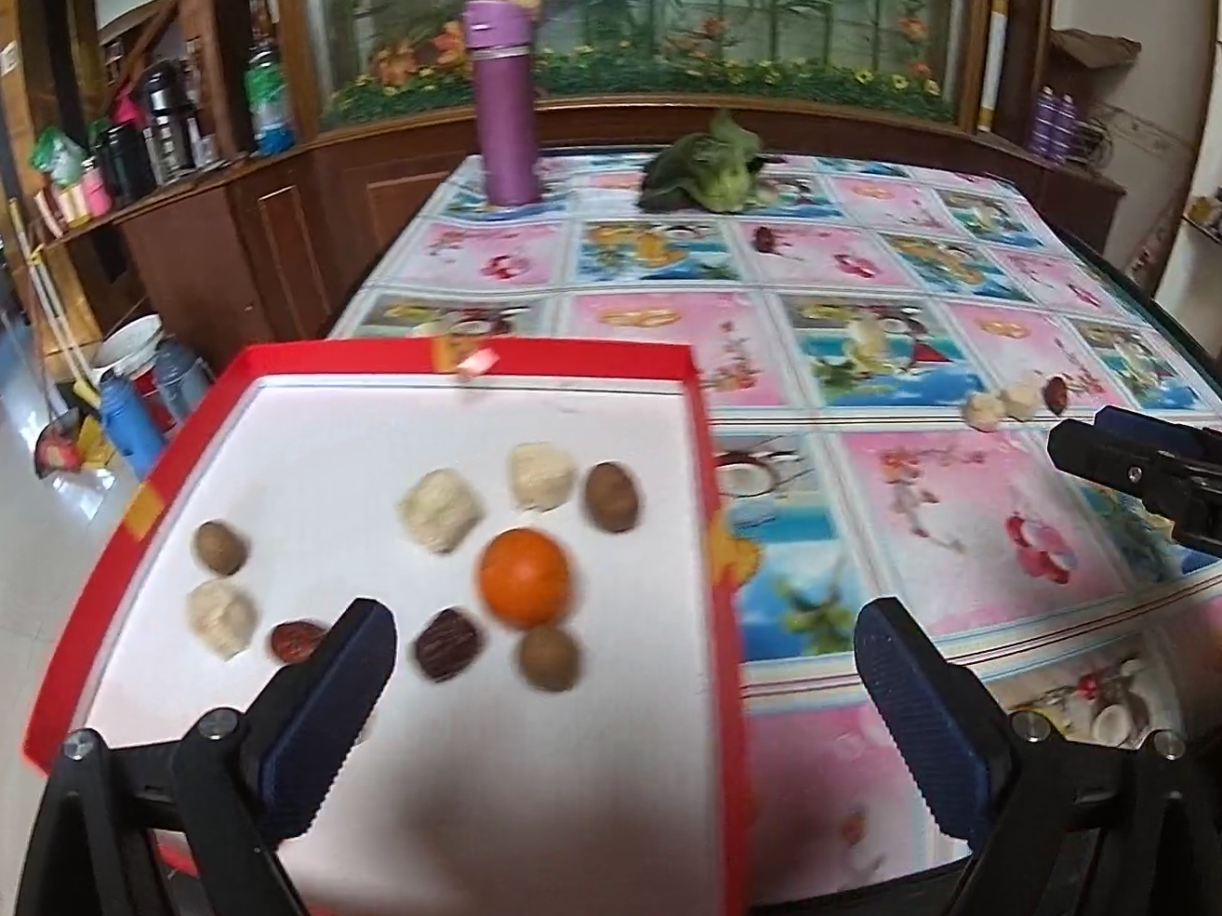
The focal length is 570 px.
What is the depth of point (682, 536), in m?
0.23
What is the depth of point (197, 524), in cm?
21.9
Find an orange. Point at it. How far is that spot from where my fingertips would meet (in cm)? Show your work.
Where the fingertips would meet: at (621, 595), depth: about 13.1 cm
Orange: at (523, 569), depth: about 17.5 cm
Forward = object depth - fingertip depth = 17.5 - 13.1 = 4.4 cm
Right of the fingertips: about -3.1 cm
Down from the fingertips: about 0.4 cm
Total distance = sqrt(forward^2 + right^2 + down^2) = sqrt(4.4^2 + (-3.1)^2 + 0.4^2) = 5.4 cm
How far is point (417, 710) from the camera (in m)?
0.17
